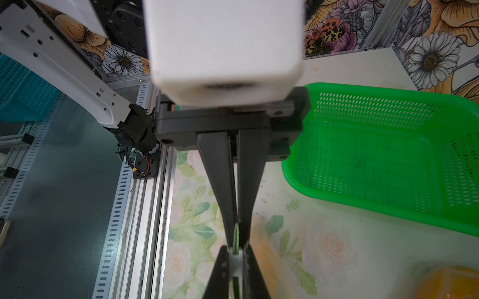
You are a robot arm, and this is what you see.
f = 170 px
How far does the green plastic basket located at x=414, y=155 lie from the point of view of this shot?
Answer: roughly 39.1 cm
